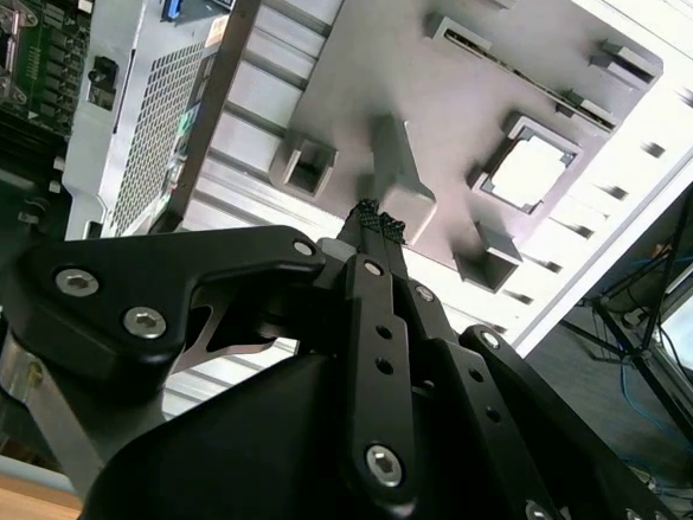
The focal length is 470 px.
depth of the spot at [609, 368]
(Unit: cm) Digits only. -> 158.7
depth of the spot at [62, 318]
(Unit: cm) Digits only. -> 6.6
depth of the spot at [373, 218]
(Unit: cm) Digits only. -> 16.6
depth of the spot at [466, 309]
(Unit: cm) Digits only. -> 44.7
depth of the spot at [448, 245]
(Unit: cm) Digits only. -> 40.5
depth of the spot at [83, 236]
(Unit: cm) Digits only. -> 23.4
